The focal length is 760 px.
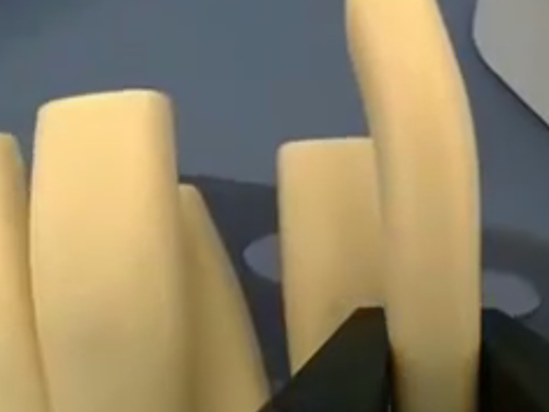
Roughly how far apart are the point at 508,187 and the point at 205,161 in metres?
0.090

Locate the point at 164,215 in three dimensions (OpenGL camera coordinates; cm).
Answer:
(-1.4, -0.1, -10.1)

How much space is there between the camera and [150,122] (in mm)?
106

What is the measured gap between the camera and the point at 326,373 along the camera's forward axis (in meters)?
0.081

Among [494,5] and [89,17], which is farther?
[89,17]

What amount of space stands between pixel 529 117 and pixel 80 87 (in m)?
0.139

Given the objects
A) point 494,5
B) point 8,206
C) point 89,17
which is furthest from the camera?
point 89,17

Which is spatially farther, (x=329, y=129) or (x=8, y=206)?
(x=329, y=129)

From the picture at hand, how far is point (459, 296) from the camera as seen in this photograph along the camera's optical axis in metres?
0.085

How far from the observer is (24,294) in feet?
0.325

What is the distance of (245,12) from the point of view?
0.820 feet

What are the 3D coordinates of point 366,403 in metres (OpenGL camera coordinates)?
(0.009, -0.020, -0.074)

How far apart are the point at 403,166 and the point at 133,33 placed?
0.582ft

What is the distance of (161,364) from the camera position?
96 millimetres

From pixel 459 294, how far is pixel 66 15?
19.7 centimetres

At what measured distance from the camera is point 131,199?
0.328ft

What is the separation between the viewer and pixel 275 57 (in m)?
0.241

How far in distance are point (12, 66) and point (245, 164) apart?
78 mm

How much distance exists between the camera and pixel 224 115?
230 millimetres

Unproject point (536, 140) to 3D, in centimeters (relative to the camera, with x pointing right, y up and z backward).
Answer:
(8.2, 2.0, -22.9)

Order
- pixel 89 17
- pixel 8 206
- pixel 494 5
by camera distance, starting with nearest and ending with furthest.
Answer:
pixel 8 206 < pixel 494 5 < pixel 89 17

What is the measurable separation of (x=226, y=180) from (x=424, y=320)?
13.9cm
